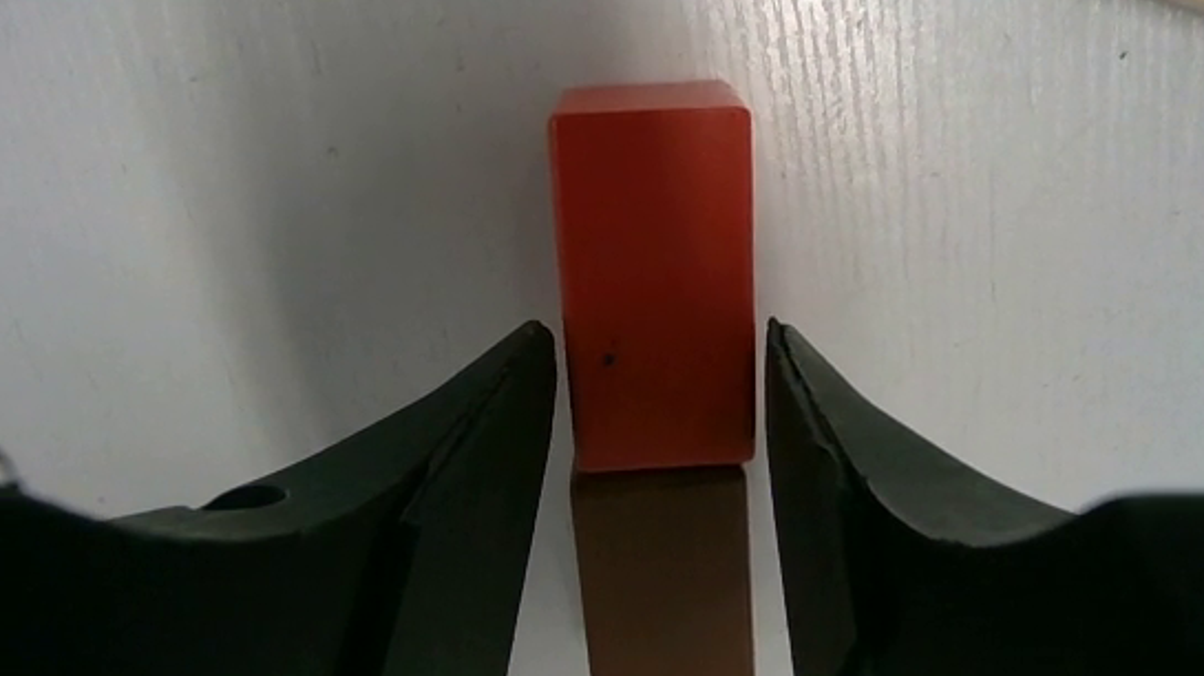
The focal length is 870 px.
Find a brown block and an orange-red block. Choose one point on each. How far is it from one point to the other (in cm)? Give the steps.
Brown block: at (661, 535), depth ≈ 14.7 cm
Orange-red block: at (652, 160), depth ≈ 12.7 cm
Difference across the image ≈ 6.2 cm
Depth difference = 14.7 − 12.7 = 2.0 cm
Total distance = √(difference across the image² + depth difference²) = √(6.2² + 2.0²) = 6.5 cm
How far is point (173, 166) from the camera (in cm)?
15.1
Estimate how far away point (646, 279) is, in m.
0.132
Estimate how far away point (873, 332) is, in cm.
17.0
